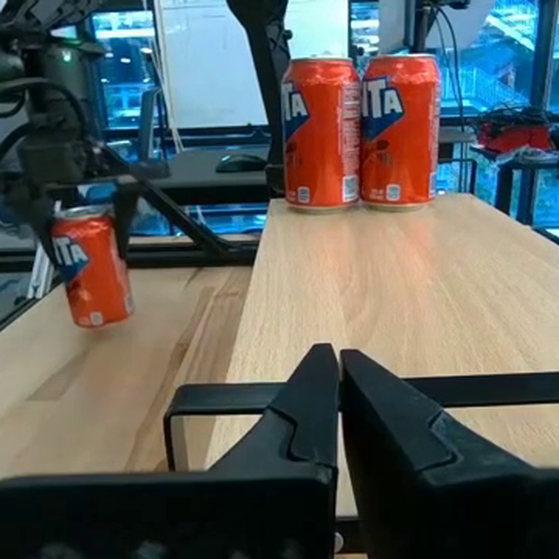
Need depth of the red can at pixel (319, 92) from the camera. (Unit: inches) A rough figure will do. 15in from the camera.
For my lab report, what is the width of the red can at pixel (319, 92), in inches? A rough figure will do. Around 2in, I'd say.
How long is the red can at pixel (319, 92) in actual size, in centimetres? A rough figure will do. I make the red can at pixel (319, 92) about 12cm.
